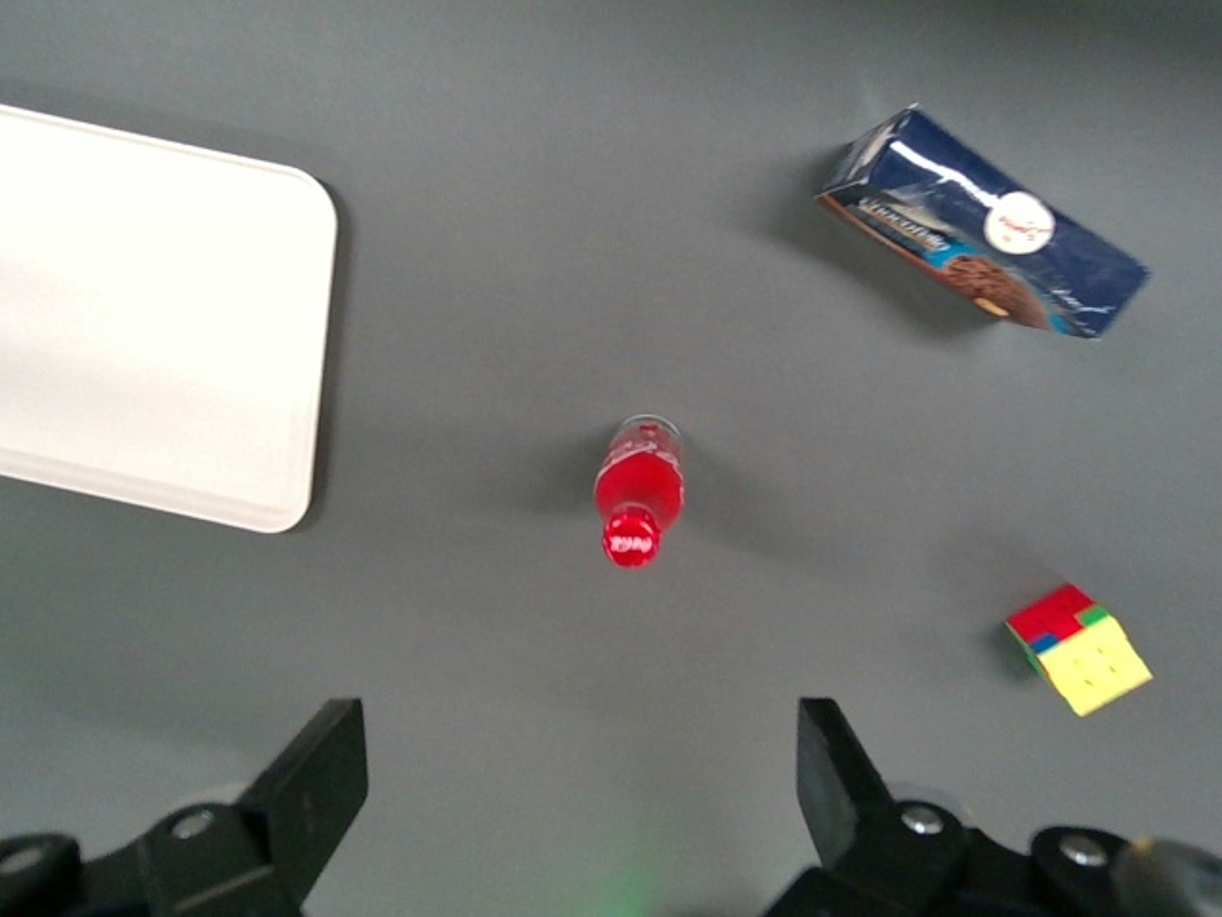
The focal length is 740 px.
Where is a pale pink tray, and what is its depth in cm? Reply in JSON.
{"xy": [144, 323], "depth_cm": 53.8}
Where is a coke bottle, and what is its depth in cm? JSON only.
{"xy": [636, 493], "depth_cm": 40.3}
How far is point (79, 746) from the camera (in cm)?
63.5
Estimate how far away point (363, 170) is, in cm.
50.5
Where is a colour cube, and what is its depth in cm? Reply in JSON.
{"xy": [1077, 648], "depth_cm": 50.7}
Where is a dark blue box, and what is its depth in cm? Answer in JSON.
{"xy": [982, 222], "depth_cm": 37.5}
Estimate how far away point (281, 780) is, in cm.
10.9
